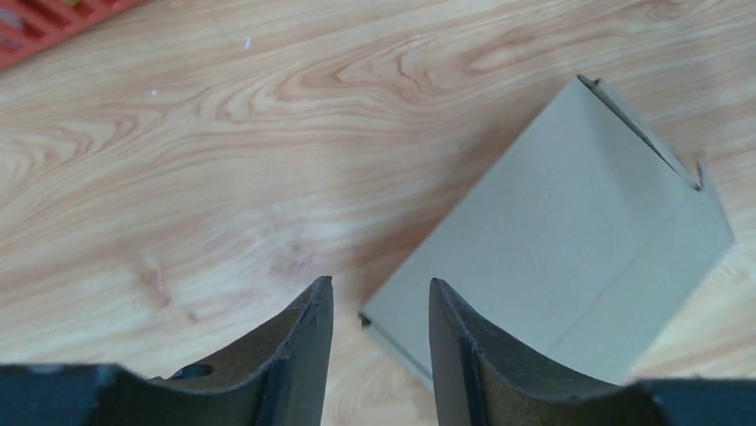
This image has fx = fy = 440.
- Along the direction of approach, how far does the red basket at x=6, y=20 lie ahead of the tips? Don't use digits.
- fourteen centimetres
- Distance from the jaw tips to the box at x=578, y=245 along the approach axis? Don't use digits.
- six centimetres
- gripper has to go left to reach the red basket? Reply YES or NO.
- YES
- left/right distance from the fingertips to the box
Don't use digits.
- right: ten centimetres
